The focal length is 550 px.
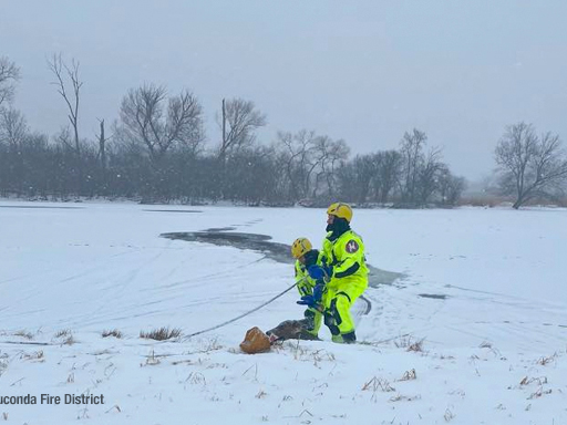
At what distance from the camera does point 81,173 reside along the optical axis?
53391mm

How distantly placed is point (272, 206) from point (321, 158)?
792 inches

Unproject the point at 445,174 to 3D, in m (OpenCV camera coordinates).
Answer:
(20.55, -4.84, 69.86)

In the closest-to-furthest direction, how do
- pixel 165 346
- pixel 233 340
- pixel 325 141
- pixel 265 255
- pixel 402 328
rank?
pixel 165 346 < pixel 233 340 < pixel 402 328 < pixel 265 255 < pixel 325 141

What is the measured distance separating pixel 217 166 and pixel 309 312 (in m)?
50.2

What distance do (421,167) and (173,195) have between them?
34.3 meters

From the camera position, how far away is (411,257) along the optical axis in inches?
685

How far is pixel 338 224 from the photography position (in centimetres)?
651

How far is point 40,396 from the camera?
3841 mm

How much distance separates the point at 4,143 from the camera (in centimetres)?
5845

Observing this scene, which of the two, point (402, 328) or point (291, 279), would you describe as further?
point (291, 279)

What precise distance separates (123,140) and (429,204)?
37.3 m

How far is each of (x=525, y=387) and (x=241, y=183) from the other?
52491 mm

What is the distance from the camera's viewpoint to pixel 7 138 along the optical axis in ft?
201

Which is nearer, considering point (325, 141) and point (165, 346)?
point (165, 346)

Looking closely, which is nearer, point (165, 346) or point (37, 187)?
point (165, 346)

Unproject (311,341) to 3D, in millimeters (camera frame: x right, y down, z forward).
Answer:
(308, 1410, 5984)

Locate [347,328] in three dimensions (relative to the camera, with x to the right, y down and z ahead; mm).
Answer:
(757, 1376, 6524)

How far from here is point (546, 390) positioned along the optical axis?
4.26 m

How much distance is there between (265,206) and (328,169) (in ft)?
65.7

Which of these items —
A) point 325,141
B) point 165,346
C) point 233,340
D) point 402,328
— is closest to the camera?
point 165,346

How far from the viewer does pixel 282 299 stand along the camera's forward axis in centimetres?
1110

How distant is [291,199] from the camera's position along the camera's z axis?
61301 mm
